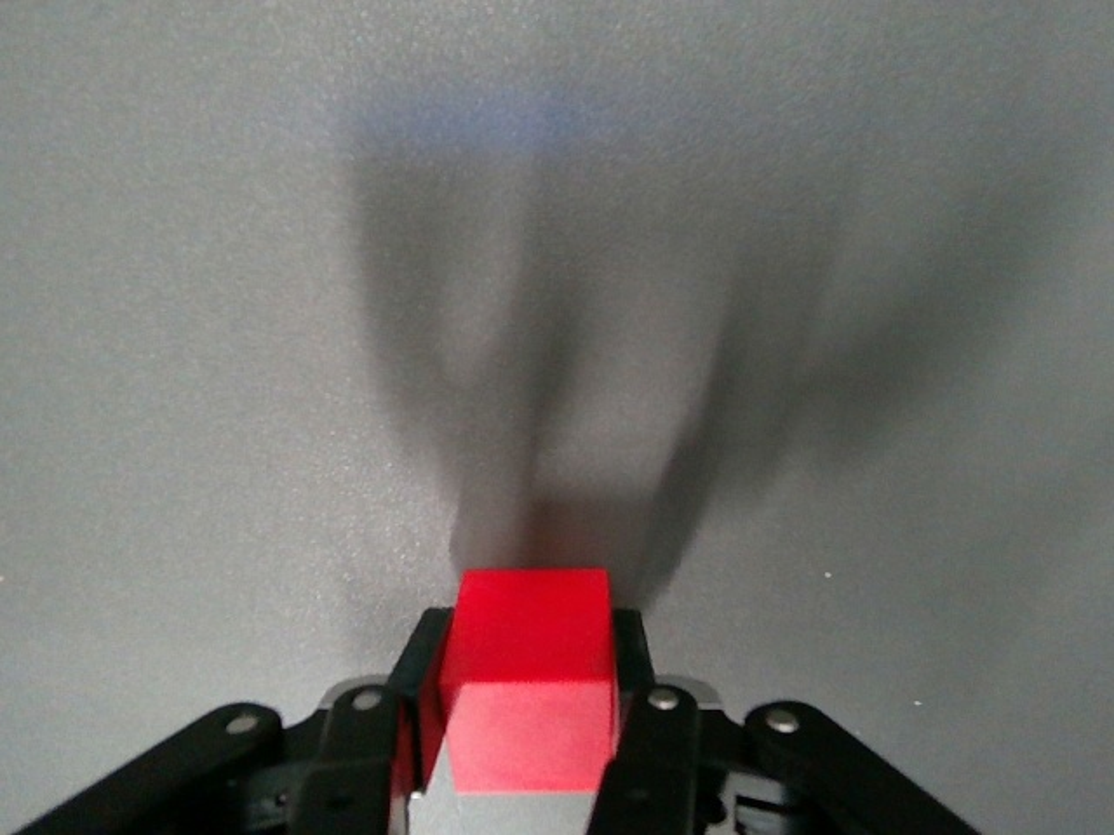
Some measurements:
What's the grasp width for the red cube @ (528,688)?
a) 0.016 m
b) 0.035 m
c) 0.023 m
b)
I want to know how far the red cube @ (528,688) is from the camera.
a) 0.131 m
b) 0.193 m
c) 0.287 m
a)
